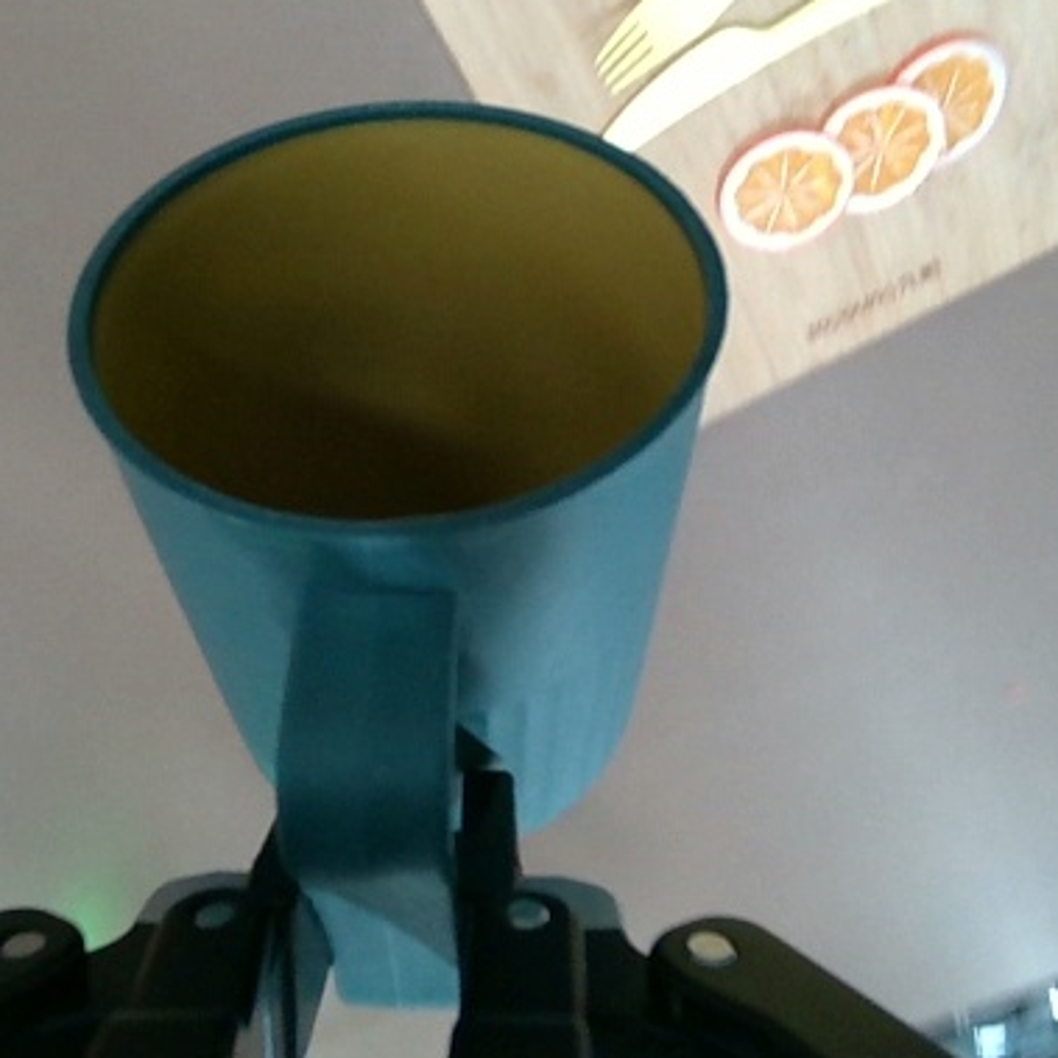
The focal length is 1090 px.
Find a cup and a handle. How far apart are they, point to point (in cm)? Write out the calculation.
Cup: pixel (392, 347), depth ≈ 18.4 cm
Handle: pixel (367, 738), depth ≈ 10.9 cm
Offset across the image ≈ 4.7 cm
Depth offset = 18.4 − 10.9 = 7.5 cm
Total distance = √(offset across the image² + depth offset²) = √(4.7² + 7.5²) = 8.9 cm
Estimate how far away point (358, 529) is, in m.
0.112
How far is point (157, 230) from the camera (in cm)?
15.1
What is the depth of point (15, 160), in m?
0.427
